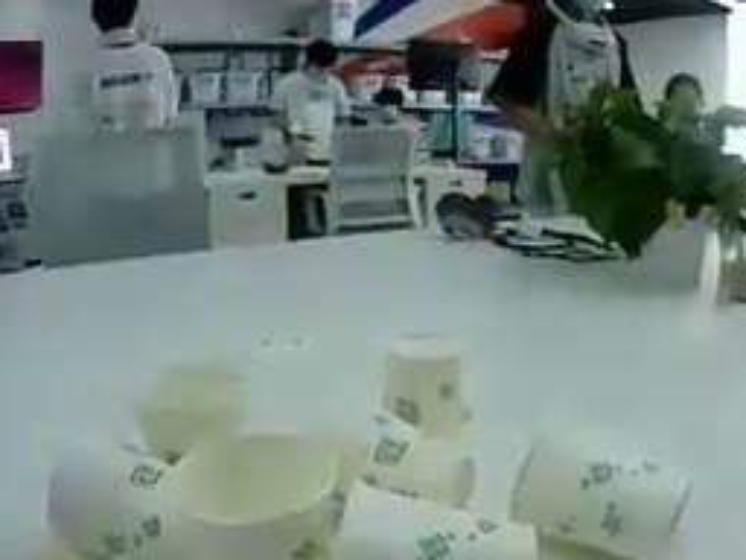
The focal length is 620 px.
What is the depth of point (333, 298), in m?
0.835
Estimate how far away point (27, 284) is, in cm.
88.7
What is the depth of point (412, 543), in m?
0.239
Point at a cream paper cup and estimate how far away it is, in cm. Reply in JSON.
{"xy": [421, 366], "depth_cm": 38.5}
